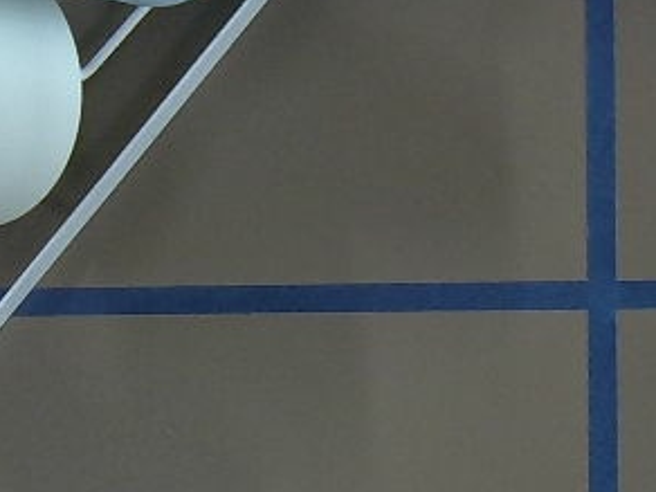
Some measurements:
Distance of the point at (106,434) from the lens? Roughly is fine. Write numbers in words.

thirty-eight centimetres

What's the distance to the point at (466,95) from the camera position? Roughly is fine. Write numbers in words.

thirty-six centimetres

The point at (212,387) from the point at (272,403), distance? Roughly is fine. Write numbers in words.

two centimetres

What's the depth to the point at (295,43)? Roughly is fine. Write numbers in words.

thirty-seven centimetres

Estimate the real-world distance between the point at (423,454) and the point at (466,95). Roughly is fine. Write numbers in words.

thirteen centimetres

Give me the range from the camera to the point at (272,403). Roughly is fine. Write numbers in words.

thirty-seven centimetres

